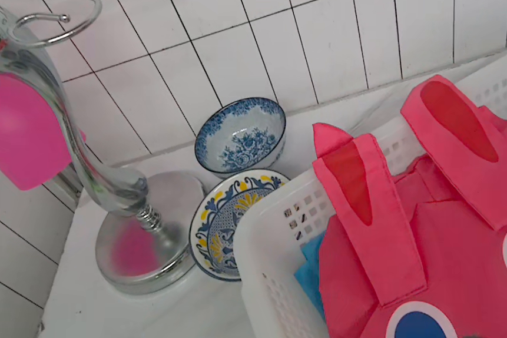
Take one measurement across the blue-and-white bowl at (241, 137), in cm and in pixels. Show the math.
Physical span ≈ 12.7 cm
Edges: (194, 147), (285, 126)
Apparent span = √((285 − 194)² + (147 − 126)²) = 93 px
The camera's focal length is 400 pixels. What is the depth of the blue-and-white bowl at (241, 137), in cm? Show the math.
Depth = focal length × physical span ÷ apparent span = 400 × 12.7 ÷ 93 = 54.6 cm
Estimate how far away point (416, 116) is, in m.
0.352
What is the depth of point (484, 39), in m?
0.556
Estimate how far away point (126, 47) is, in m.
0.471
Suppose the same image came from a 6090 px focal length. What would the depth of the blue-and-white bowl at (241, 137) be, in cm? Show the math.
Depth = focal length × physical span ÷ apparent span = 6090 × 12.7 ÷ 93 = 831.6 cm
